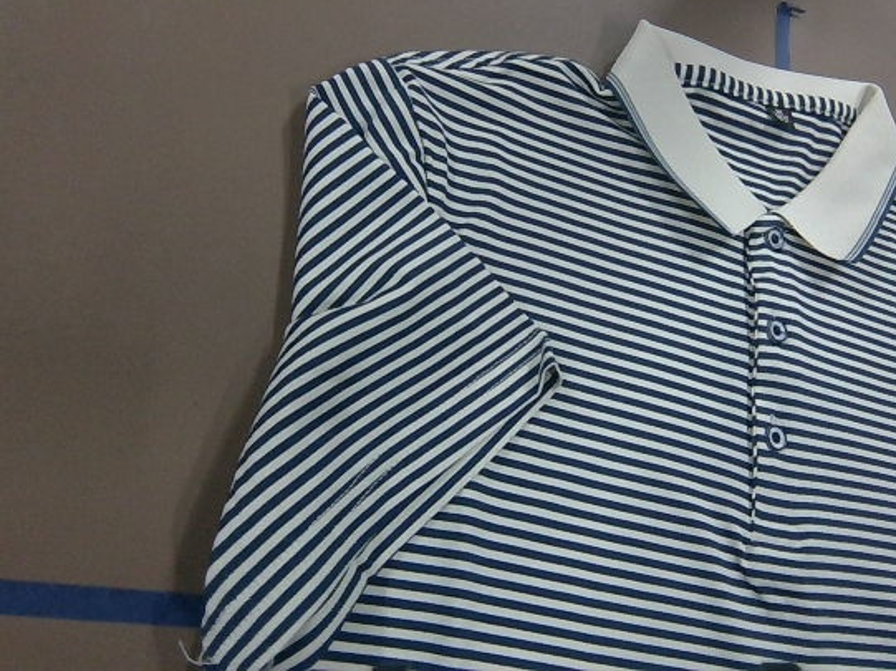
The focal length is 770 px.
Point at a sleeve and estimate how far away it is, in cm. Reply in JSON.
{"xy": [414, 365], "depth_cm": 29.7}
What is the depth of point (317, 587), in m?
0.258
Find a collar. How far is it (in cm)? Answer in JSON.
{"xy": [837, 214], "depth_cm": 40.6}
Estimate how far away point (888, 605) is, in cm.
34.7
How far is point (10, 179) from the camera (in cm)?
27.1
